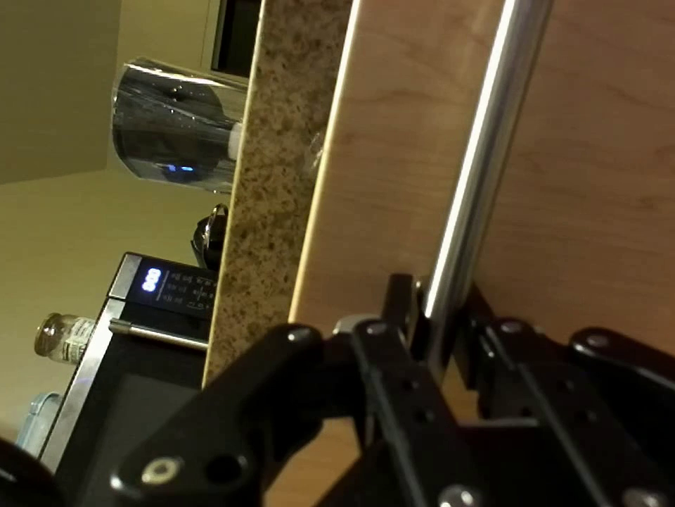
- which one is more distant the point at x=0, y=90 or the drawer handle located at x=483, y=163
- The point at x=0, y=90.
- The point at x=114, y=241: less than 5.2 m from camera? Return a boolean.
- True
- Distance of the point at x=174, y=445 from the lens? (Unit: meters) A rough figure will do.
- 0.09 m.
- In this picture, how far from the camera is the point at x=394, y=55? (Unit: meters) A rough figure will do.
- 0.15 m.
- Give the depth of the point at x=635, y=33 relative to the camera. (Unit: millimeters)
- 149 mm.
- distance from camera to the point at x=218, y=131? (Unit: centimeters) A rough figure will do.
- 67 cm.
